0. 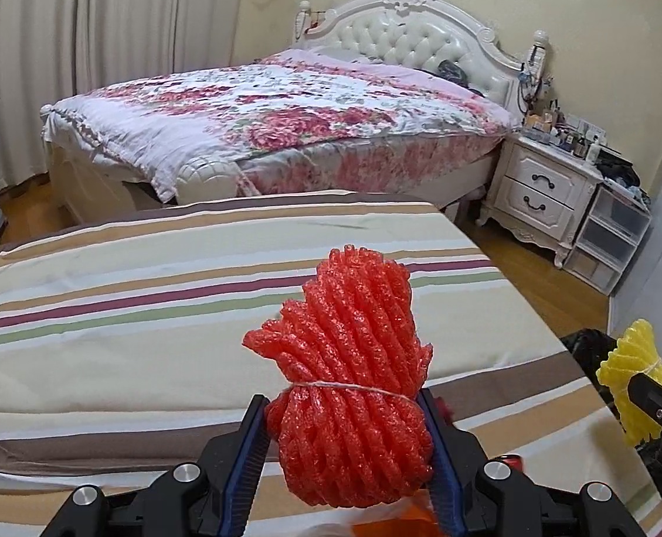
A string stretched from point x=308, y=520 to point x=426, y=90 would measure 5.8 feet.
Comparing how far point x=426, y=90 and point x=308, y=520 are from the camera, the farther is point x=426, y=90.
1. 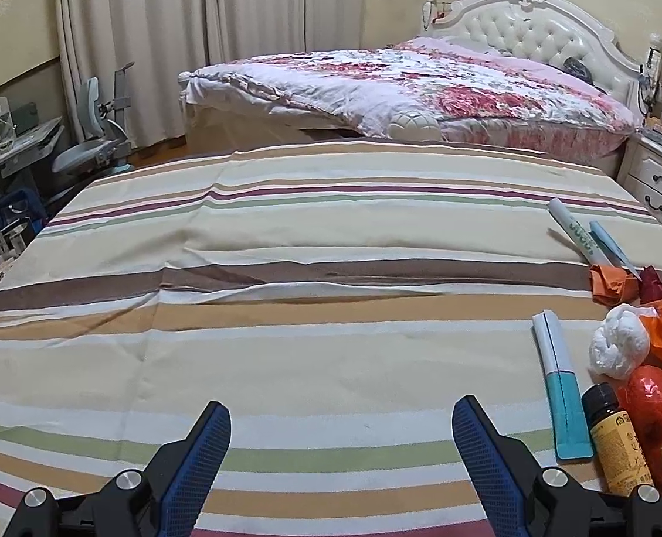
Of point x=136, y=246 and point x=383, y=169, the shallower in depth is point x=136, y=246.
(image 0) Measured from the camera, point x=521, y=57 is 5.4 feet away.
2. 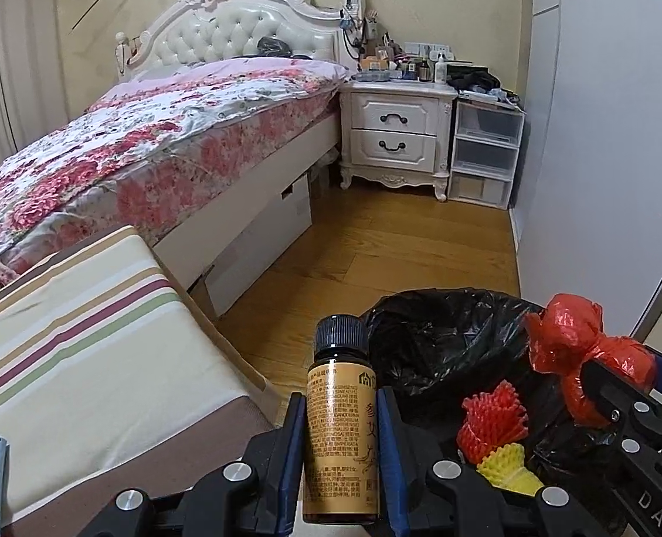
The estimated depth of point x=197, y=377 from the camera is 0.6 feet.
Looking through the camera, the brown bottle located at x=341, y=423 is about 0.3 feet away.
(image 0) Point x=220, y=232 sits 1.1 feet from the camera.
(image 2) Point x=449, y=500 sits 0.2 feet from the camera.
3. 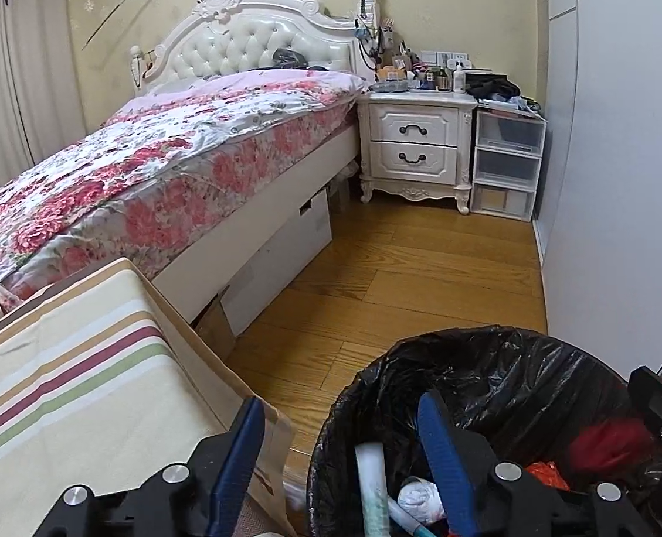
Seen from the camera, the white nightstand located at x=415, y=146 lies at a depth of 5.1 feet.
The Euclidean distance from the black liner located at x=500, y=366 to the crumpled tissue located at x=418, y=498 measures 0.4 feet.
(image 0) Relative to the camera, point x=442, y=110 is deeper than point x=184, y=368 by 3.3 feet.
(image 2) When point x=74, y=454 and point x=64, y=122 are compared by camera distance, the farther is point x=64, y=122.
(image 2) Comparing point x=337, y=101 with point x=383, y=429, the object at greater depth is point x=337, y=101.
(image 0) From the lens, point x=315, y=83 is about 4.5 feet away.
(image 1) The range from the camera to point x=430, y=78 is 3.2 feet.
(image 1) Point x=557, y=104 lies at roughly 3.0 feet from the camera.
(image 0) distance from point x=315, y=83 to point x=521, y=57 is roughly 4.2 feet
